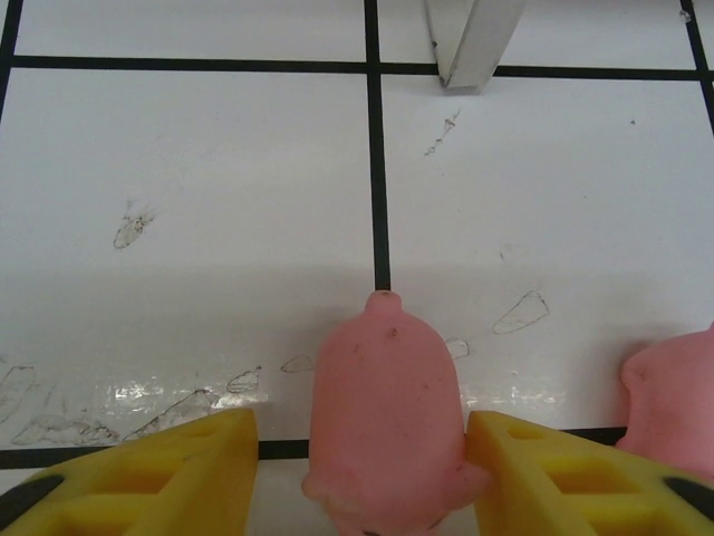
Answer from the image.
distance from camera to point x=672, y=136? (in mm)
About 125 millimeters.
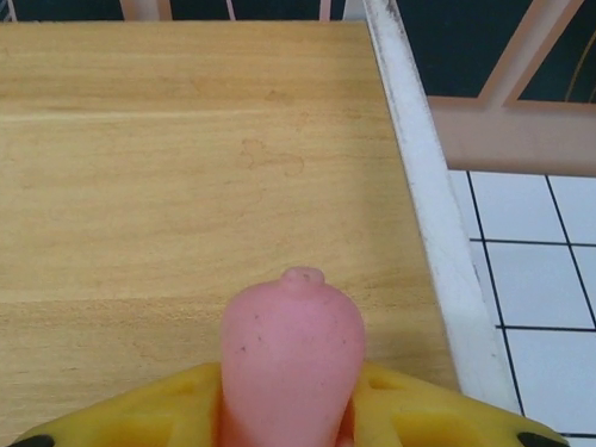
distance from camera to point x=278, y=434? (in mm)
About 77 millimeters.
